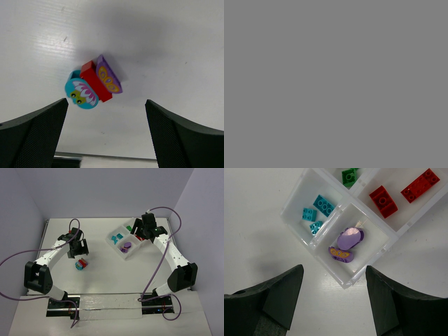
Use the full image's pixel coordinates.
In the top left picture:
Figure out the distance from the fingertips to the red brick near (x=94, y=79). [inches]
2.6 inches.
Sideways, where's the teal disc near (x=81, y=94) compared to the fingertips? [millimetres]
For the teal disc near (x=81, y=94): 43 millimetres left.
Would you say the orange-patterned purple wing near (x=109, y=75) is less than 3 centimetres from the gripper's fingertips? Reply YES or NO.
NO.
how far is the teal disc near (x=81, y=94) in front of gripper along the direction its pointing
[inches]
1.8 inches from the fingertips.
